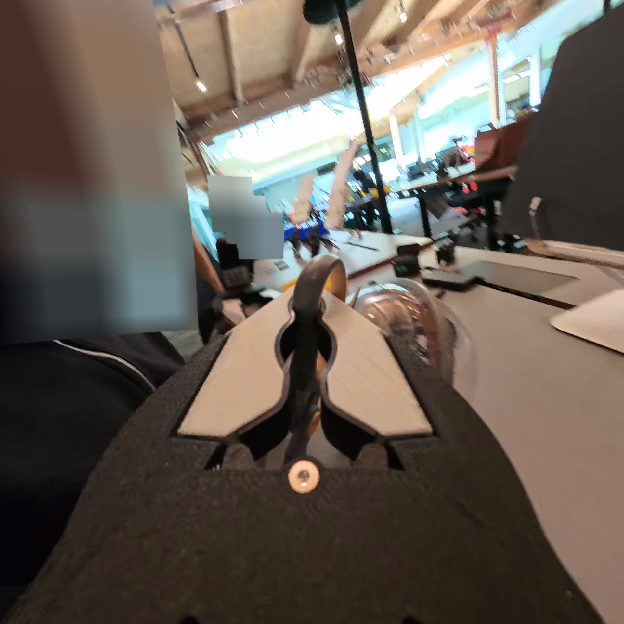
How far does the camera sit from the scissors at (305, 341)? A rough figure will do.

5 inches, roughly.

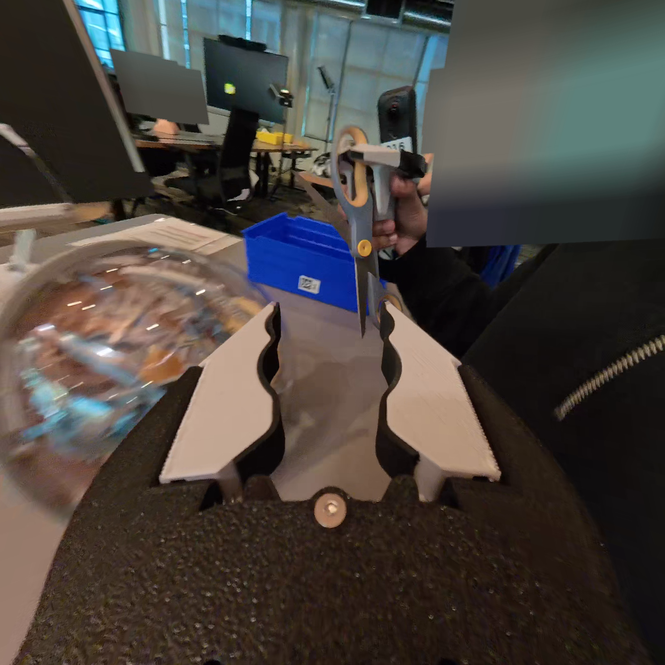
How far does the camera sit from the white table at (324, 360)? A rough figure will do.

17 inches, roughly.

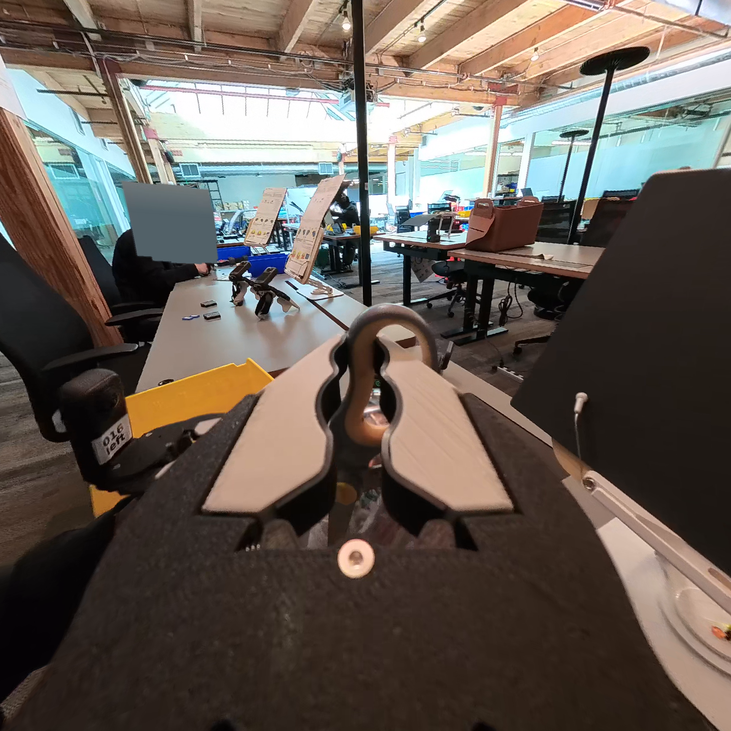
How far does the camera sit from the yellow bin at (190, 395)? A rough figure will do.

24 inches, roughly.

